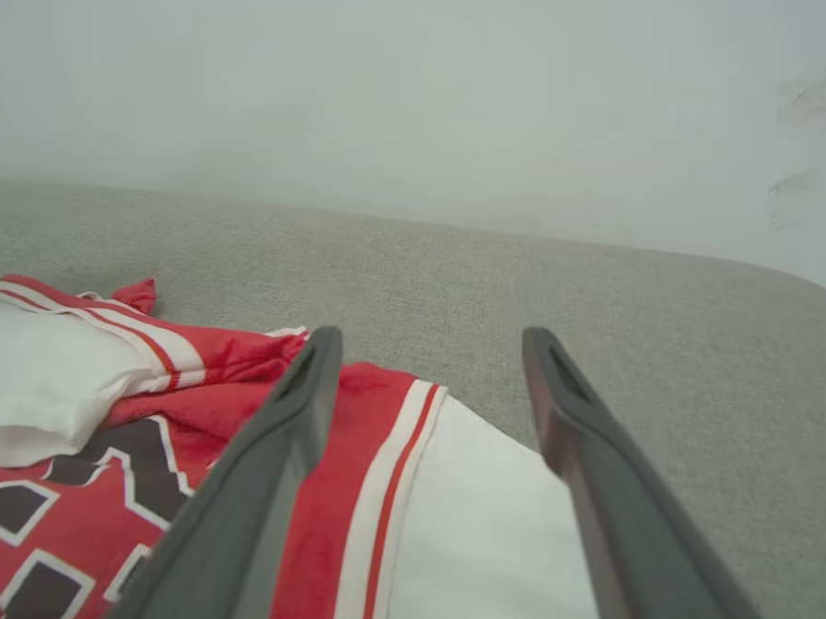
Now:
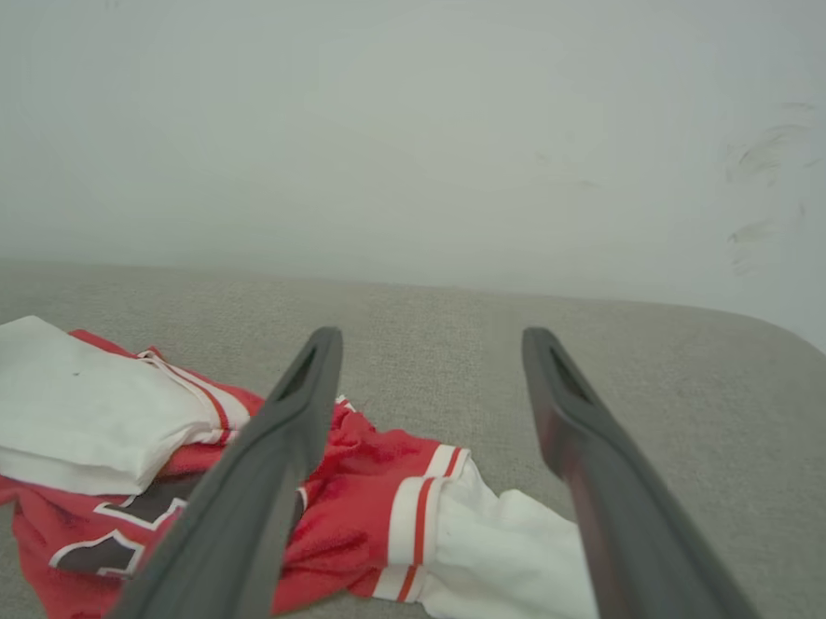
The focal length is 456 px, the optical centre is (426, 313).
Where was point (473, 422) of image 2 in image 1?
[487, 367]
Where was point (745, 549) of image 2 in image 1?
[786, 519]
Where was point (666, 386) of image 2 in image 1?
[700, 340]
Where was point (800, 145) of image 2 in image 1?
out of view
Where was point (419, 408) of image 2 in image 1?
[428, 349]
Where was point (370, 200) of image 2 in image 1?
[382, 129]
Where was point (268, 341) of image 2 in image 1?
[266, 271]
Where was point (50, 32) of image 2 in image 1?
out of view
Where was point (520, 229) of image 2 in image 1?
[544, 169]
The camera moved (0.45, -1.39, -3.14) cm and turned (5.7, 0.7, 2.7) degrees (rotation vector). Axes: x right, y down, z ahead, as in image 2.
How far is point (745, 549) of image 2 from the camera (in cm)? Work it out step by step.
In image 1: (786, 519)
Lens distortion: too large to triangulate
Depth by eye ≈ 22.4 cm
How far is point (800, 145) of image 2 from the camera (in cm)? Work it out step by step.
In image 1: out of view, so can't triangulate
Depth by eye ≈ 47.6 cm
